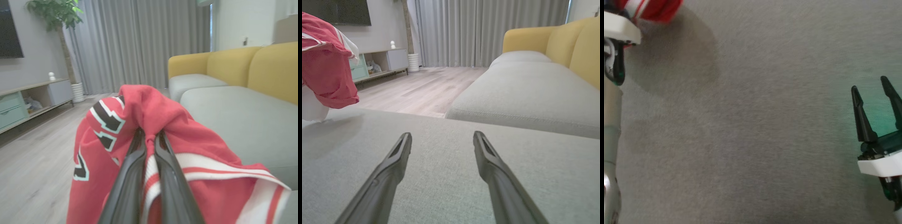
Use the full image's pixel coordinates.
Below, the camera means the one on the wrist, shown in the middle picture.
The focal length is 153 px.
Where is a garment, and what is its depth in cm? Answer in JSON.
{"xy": [315, 65], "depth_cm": 30.0}
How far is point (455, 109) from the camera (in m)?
0.545
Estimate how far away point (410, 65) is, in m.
3.184
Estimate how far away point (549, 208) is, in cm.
15.3
